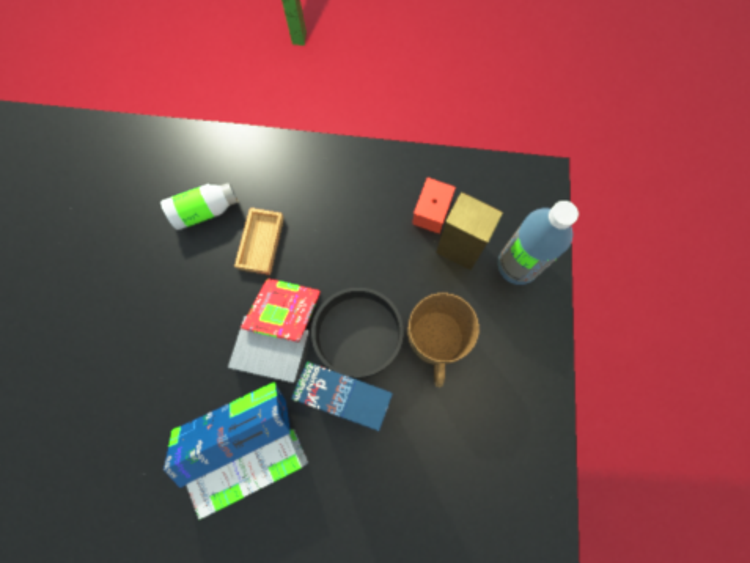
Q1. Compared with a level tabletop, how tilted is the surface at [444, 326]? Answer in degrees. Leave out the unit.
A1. 1

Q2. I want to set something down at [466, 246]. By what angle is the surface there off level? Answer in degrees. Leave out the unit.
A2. 90

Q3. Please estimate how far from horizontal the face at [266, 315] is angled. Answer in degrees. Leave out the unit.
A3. 25

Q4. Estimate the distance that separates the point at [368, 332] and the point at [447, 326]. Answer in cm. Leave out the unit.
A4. 11.8

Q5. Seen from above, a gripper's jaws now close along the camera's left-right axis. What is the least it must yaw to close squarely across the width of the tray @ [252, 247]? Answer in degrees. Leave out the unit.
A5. 12

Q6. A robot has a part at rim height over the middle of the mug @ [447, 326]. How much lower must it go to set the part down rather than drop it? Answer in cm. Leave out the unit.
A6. 7.5

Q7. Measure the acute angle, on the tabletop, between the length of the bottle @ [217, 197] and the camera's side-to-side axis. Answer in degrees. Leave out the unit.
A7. 24

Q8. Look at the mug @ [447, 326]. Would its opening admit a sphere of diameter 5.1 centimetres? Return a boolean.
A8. True

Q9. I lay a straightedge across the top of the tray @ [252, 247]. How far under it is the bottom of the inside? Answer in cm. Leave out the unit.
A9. 1.1

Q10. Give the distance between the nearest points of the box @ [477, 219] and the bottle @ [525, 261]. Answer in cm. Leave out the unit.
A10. 3.0

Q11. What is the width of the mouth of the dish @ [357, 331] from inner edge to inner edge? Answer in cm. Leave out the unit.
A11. 11.8

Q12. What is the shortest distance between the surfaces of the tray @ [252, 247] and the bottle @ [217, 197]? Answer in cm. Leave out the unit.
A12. 2.0

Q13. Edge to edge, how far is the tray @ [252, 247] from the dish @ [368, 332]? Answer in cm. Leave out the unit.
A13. 10.2

